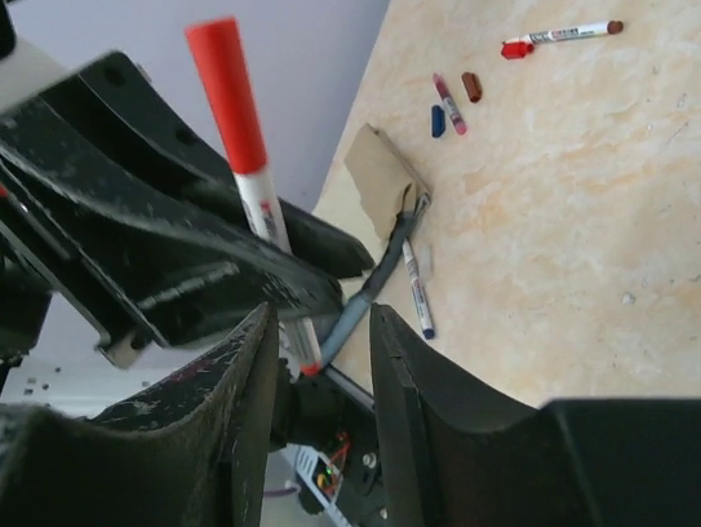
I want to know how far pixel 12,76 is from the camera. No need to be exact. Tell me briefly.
Pixel 12,76 sits about 7 in away.

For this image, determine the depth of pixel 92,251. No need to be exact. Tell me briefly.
It's about 7 in away.

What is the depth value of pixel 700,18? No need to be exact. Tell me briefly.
The camera is 14 in from pixel 700,18.

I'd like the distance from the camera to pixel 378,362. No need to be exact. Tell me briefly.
About 5 in.

